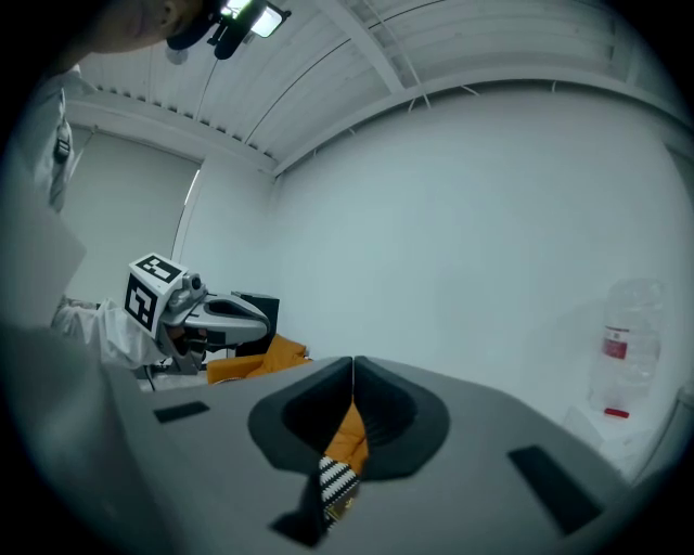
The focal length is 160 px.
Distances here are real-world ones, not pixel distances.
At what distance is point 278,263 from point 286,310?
0.51 metres

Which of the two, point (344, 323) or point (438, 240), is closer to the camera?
point (438, 240)

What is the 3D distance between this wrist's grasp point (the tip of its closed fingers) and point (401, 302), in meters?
0.79

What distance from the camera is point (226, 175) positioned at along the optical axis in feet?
4.76

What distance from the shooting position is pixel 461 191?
0.71m

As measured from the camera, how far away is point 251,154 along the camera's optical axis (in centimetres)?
157.4

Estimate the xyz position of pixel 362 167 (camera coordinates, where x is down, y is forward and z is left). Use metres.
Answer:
(-0.862, 1.148, -0.102)

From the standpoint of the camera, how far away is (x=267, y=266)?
1.74 m

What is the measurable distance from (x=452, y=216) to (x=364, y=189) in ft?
2.11

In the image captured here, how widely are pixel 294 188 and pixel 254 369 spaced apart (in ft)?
6.11

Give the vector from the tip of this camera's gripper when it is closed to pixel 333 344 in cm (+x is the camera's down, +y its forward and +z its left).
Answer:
(40.1, 93.8, 10.2)

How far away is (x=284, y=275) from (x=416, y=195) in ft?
4.22

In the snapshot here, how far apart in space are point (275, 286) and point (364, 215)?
1112 mm

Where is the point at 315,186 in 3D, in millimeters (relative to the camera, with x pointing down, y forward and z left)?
(-875, 1459, 339)

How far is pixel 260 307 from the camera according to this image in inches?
53.20

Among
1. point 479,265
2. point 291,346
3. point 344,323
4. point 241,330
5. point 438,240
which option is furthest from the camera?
point 291,346

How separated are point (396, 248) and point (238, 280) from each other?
5.655ft

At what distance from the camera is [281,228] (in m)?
1.69

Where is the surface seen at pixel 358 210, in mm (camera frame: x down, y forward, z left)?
(-464, 1103, -61)

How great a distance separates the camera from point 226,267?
155.3 cm

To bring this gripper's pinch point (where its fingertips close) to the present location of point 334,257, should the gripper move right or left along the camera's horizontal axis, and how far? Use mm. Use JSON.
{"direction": "left", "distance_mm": 102}

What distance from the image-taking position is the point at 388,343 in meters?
0.83

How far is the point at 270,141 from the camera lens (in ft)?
4.93

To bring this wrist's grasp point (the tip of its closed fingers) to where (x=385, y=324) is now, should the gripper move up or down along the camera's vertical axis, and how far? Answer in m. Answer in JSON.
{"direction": "down", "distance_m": 0.212}

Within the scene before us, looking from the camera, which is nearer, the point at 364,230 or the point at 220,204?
the point at 364,230

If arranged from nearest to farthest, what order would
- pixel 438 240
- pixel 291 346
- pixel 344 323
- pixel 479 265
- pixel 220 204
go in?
pixel 479 265
pixel 438 240
pixel 344 323
pixel 291 346
pixel 220 204

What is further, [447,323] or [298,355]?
[298,355]
